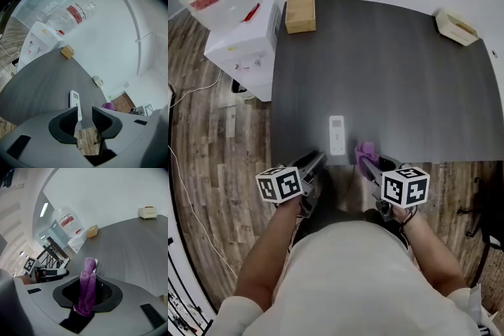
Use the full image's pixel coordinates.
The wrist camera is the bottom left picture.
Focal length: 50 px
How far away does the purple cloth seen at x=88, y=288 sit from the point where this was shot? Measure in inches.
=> ~3.3 inches
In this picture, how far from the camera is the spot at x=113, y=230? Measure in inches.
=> ~17.1 inches
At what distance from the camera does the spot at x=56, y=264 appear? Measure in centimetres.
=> ~237.8 centimetres
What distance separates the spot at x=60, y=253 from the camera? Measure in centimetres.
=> ~197.2 centimetres
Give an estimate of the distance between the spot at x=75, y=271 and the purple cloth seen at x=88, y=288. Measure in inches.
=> ~9.7 inches
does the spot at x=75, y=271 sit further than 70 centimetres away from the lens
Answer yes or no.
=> No
